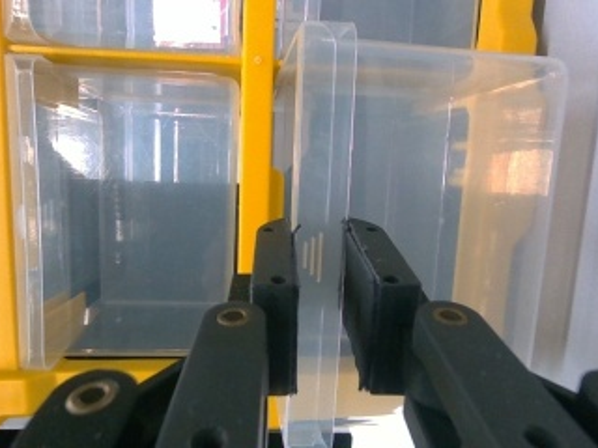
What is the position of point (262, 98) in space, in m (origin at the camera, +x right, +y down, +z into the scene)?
(-0.014, -0.047, 0.150)

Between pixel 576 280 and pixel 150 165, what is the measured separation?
181 millimetres

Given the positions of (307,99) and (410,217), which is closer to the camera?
(307,99)

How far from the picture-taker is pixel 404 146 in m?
0.148

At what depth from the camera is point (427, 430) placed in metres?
0.065

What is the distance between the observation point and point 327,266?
3.59 inches

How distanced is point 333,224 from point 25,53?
0.128 meters

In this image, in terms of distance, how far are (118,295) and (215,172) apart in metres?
0.080

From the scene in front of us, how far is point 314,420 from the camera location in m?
0.094

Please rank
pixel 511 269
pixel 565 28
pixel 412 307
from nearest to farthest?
pixel 412 307, pixel 511 269, pixel 565 28

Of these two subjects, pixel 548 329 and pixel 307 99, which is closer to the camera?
pixel 307 99

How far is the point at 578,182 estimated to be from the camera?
0.146 metres

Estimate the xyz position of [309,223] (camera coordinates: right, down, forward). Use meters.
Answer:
(0.002, 0.000, 0.090)

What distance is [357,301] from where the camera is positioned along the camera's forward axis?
83 mm

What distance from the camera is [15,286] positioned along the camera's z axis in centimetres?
14.5

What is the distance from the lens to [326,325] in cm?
9.1

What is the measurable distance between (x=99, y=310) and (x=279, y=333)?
16.0 cm
